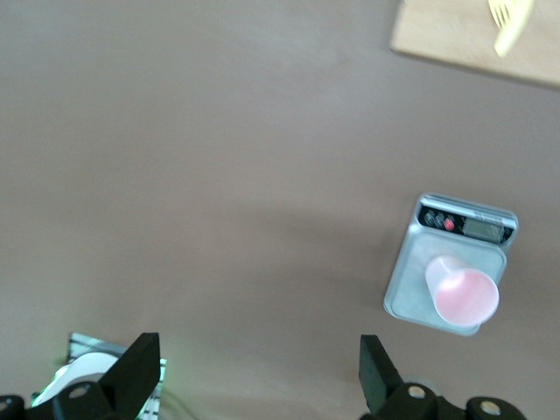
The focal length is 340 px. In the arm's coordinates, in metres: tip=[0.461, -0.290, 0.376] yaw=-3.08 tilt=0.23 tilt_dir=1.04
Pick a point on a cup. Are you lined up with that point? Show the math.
Cup: pixel (465, 297)
Going straight down, the gripper lands at: (307, 187)
Error right in the picture ≈ 0.203 m
Error up in the picture ≈ -0.112 m
Picture right, in the arm's axes = (cos(yaw), sin(yaw)) = (cos(-3.08), sin(-3.08)) = (-0.998, -0.062)
Picture up, in the arm's axes = (-sin(yaw), cos(yaw)) = (0.062, -0.998)
Move = error right * picture right + error up * picture up = 0.203 * (-0.998, -0.062) + (-0.112) * (0.062, -0.998) = (-0.210, 0.099) m
Target = tip + move = (0.461, -0.290) + (-0.210, 0.099) = (0.251, -0.191) m
Length of the move = sqrt((-0.210)^2 + 0.099^2) = 0.232 m
Lined up (within 0.02 m)? 0.232 >= 0.02, so no
